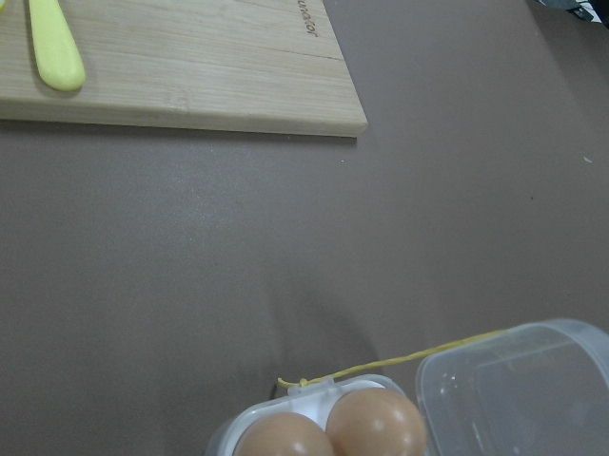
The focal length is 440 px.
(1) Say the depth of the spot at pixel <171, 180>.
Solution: 26.2cm or so.
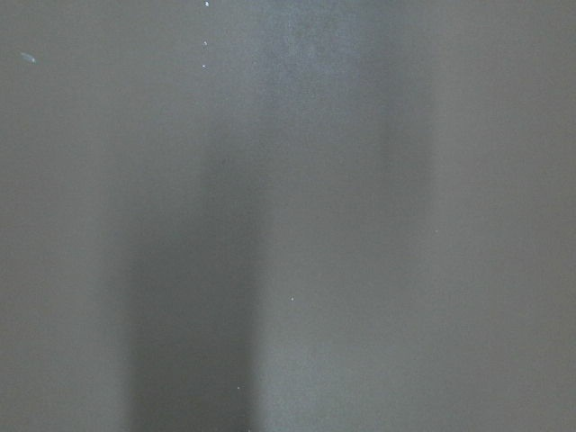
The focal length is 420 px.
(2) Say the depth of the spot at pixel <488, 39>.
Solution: 30.9cm or so.
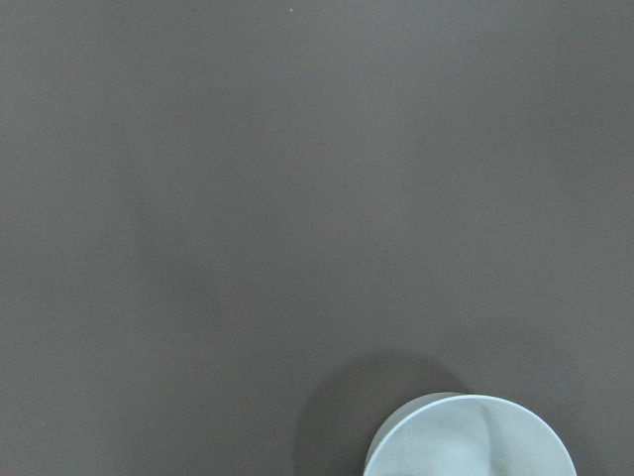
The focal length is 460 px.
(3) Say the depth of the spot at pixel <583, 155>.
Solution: 30.4cm or so.
